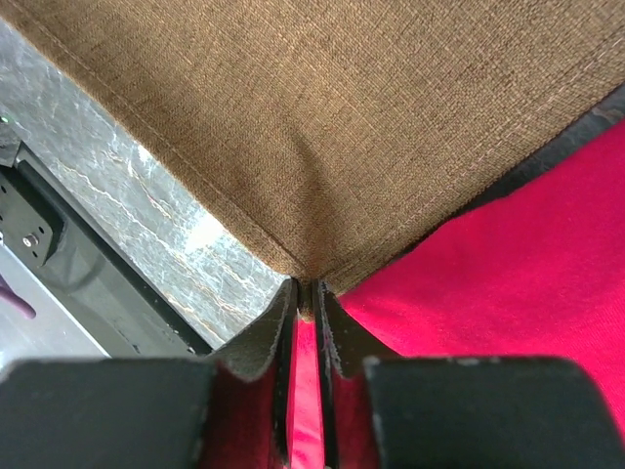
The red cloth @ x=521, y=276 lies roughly 7.5 centimeters from the fingertips.
